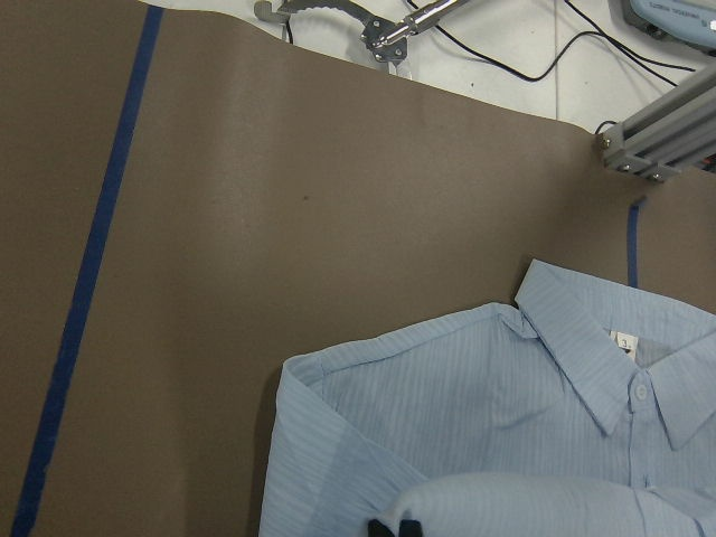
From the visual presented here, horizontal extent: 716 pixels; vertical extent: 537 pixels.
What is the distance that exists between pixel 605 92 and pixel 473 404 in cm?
45.6

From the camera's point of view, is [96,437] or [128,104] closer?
[96,437]

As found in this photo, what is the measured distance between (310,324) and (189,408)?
87 mm

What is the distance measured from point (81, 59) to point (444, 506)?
337 mm

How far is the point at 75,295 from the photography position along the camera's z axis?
0.971 ft

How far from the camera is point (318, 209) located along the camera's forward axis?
35.5cm

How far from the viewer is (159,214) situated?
321 mm

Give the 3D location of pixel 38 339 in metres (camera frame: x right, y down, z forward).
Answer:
(-0.176, 0.037, 0.285)

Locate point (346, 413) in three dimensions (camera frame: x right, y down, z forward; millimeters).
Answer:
(-8, 89, 327)

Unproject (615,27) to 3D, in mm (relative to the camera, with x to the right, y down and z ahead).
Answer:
(325, -308, 654)

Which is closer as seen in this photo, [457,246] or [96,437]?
[96,437]

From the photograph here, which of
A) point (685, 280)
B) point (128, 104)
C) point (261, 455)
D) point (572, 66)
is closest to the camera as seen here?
point (261, 455)

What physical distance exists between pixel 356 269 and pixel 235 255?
8.0 centimetres

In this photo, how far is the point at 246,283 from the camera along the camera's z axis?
12.91 inches

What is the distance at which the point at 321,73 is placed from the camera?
38.2 cm

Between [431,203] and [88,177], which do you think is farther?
[431,203]

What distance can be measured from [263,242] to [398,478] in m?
0.173

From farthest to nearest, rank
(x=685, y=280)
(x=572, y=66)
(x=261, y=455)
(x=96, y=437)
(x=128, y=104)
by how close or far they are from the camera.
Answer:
(x=572, y=66)
(x=685, y=280)
(x=128, y=104)
(x=261, y=455)
(x=96, y=437)

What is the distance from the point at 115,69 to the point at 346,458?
0.287 meters

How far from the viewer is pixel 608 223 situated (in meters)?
0.432

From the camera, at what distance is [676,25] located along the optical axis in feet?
2.119

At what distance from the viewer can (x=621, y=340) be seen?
404 mm

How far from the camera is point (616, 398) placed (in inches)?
15.39
